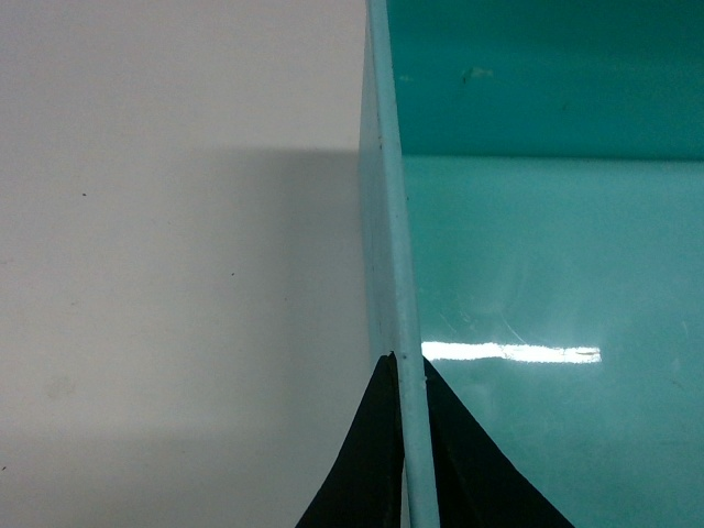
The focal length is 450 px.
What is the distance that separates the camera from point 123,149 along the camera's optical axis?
18.8 centimetres

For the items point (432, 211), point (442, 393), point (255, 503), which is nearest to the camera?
point (442, 393)

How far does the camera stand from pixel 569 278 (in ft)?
0.607

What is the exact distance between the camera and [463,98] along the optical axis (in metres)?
0.159

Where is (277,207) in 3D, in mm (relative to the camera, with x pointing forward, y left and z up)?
(185, 35, 28)

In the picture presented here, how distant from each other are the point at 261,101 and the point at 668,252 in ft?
0.632

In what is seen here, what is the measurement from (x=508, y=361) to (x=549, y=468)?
0.132ft

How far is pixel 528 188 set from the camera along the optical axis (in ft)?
0.638

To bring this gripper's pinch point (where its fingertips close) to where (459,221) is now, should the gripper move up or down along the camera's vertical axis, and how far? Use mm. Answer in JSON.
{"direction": "up", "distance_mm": 45}

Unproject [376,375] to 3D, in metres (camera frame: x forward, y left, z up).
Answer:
(0.085, -0.003, -0.019)

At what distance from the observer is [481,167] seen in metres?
0.194

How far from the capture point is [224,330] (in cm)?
16.5

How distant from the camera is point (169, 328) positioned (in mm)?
162

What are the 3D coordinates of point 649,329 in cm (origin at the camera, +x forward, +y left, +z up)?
(18.3, -11.8, -2.2)

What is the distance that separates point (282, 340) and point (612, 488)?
13.2 centimetres

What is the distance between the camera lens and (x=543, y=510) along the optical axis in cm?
6.2

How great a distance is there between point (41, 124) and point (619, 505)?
27.3cm

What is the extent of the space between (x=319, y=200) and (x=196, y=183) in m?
0.052

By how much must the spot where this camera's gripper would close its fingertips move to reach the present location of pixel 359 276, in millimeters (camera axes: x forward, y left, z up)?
(76, 10, 22)

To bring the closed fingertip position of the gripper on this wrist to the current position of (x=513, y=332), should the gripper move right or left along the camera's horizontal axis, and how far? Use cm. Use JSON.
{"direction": "right", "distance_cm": 5.0}

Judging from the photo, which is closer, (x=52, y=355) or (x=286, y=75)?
(x=52, y=355)

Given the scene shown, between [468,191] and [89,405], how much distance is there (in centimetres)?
16.3

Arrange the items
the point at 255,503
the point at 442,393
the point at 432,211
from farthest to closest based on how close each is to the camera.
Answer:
the point at 432,211
the point at 255,503
the point at 442,393

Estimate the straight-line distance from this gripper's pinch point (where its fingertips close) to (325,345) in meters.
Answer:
0.069

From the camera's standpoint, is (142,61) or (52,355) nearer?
(52,355)

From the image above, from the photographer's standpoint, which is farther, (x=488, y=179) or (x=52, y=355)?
(x=488, y=179)

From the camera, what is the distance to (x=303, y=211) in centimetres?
18.5
